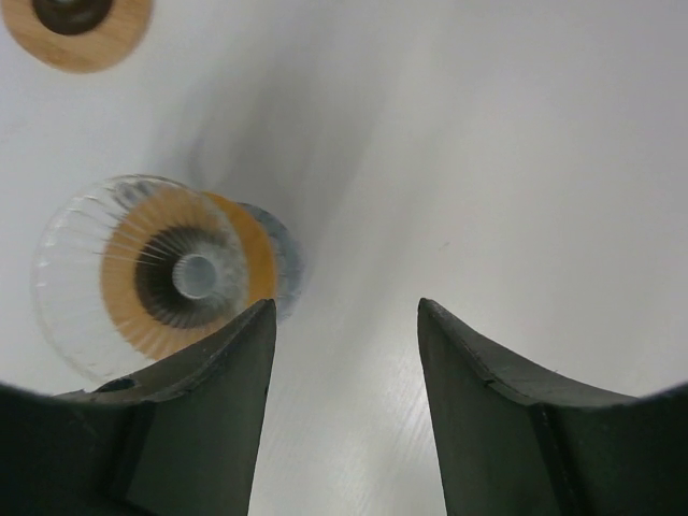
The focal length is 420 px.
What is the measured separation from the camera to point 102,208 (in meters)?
0.197

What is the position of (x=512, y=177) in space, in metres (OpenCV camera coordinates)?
(0.131, -0.067, 0.337)

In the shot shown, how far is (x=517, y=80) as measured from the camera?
0.339 meters

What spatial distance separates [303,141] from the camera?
34.1 centimetres

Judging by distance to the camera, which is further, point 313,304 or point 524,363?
point 313,304

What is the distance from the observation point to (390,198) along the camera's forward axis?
0.339 meters

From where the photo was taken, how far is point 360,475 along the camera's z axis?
1.100 feet

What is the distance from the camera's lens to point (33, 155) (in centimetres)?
34.4

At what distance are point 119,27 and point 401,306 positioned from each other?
0.320 m

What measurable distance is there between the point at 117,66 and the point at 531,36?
13.45 inches

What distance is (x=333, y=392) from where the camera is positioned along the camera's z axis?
336 millimetres

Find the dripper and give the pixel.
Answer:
(152, 270)

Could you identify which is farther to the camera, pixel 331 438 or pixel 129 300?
pixel 331 438

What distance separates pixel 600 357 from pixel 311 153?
28.4 centimetres

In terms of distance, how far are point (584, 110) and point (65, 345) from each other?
0.387 m

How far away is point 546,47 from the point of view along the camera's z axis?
0.339m

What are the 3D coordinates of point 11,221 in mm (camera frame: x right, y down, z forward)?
(-279, -32, 343)
